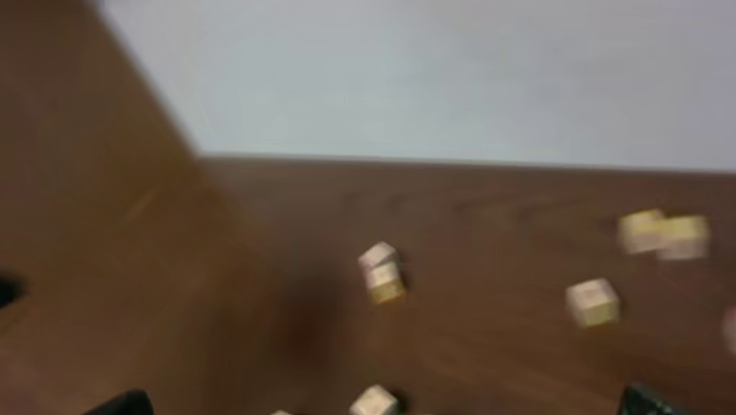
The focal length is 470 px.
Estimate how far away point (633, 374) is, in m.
0.411
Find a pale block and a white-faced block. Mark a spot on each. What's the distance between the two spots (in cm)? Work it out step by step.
Pale block: at (640, 224), depth ≈ 48.1 cm
White-faced block: at (591, 296), depth ≈ 44.1 cm
Gap in the image plane ≈ 10.0 cm
Depth gap = 48.1 − 44.1 = 4.0 cm
Distance = √(gap in the image plane² + depth gap²) = √(10.0² + 4.0²) = 10.8 cm
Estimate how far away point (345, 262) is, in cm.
65.4
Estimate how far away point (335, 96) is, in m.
0.748
